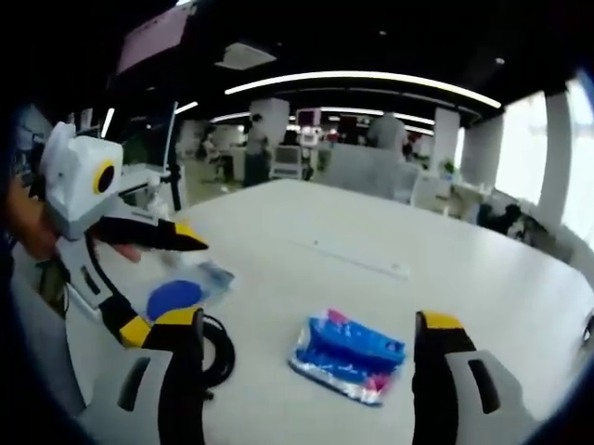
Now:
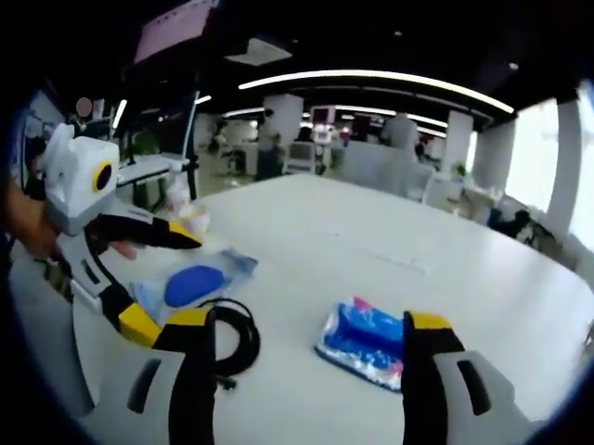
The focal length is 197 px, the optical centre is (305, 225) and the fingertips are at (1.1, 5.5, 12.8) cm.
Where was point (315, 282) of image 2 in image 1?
[291, 294]
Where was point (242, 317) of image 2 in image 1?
[217, 331]
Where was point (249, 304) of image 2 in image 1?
[223, 319]
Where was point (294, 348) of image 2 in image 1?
[268, 361]
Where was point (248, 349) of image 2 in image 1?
[224, 363]
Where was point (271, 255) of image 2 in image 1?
[249, 267]
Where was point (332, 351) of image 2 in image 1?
[305, 365]
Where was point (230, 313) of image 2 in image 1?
[207, 327]
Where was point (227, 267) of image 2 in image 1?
[205, 281]
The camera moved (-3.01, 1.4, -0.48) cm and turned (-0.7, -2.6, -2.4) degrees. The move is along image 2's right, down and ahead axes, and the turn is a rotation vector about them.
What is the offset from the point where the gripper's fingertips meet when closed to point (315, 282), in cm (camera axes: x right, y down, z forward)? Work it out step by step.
In image 1: (291, 294)
Lens distortion: small
Corrected for the turn = (291, 294) rotated by (0.7, 2.6, 2.4) degrees = (297, 291)
Parallax in x = 297 - 315 = -18 px
Pixels from centre = 297 - 305 = -8 px
Depth = (focal length × move right - pixels from centre × move ahead) / parallax = (197 × (-3.01) - (-8) × (-0.48)) / (-18) = (-592.97 - 3.84) / (-18) = -596.81 / (-18) = 33.2 cm
Right of the camera ≈ 1.6 cm
Down from the camera ≈ 9.9 cm
From the fingertips = (right, down, depth) - fingertips = (1.6, 9.9, 33.2) - (1.1, 5.5, 12.8) = (0.5, 4.4, 20.4) cm
Between the fingers? no
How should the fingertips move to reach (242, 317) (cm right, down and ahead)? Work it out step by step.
In image 1: (217, 331)
Lens distortion: too large to triangulate
Depth ≈ 23.0 cm
Right of the camera ≈ -8.3 cm
Down from the camera ≈ 12.2 cm
From the fingertips = (right, down, depth) - fingertips = (-8.3, 12.2, 23.0) - (1.1, 5.5, 12.8) = (-9.4, 6.7, 10.2) cm
Between the fingers? no
